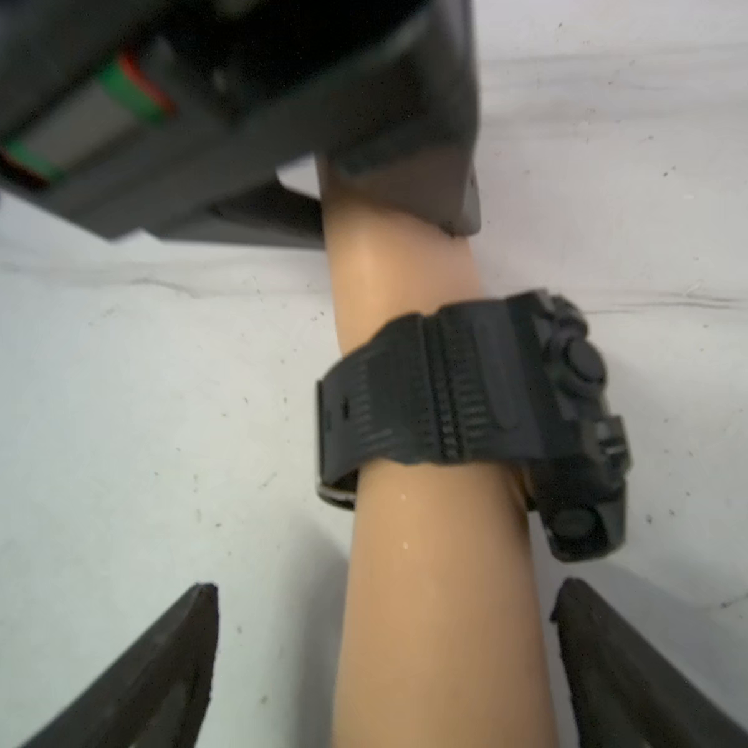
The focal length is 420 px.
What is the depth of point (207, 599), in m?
0.09
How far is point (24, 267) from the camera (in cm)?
25.6
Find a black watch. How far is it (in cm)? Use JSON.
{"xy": [474, 383], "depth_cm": 7.6}
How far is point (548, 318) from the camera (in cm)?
7.7
